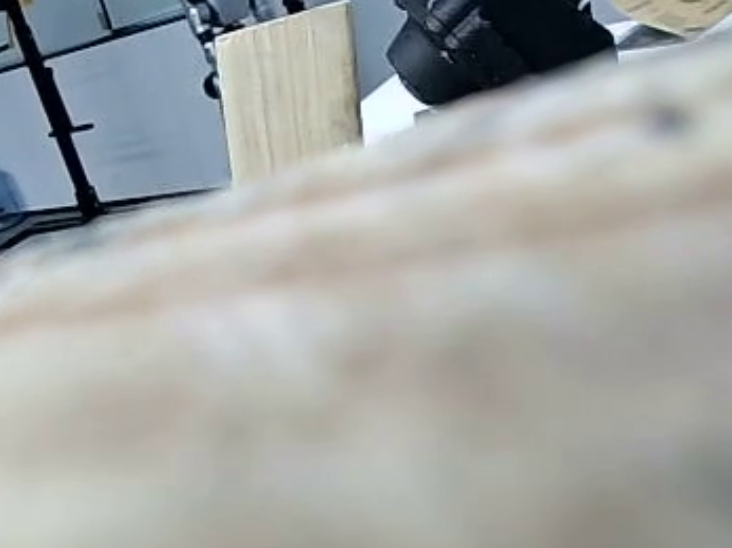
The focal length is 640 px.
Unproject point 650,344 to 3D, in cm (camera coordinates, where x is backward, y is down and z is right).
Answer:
(-6.5, 0.7, 2.6)

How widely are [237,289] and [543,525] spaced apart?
38 mm

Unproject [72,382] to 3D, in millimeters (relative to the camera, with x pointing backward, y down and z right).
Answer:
(-62, 11, -30)

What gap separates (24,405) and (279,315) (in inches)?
1.07

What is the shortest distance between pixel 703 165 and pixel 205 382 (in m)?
0.068

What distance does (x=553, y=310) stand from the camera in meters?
0.068

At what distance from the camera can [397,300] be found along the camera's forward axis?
0.229 feet

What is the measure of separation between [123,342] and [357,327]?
0.083 ft

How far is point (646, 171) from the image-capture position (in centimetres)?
8.7

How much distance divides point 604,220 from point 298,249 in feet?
0.117

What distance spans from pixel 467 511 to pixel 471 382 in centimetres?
1.2

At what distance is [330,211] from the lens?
79 mm

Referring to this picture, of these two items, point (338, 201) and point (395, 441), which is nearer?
point (395, 441)

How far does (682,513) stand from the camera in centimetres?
5.3

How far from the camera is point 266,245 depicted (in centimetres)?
7.3

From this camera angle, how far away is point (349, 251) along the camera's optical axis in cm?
7.5

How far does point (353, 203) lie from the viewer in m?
0.081

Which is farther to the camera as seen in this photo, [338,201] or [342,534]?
[338,201]

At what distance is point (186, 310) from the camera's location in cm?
7.0

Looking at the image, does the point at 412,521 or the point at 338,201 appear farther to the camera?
the point at 338,201

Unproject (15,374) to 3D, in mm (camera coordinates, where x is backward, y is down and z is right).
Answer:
(-64, 11, -37)
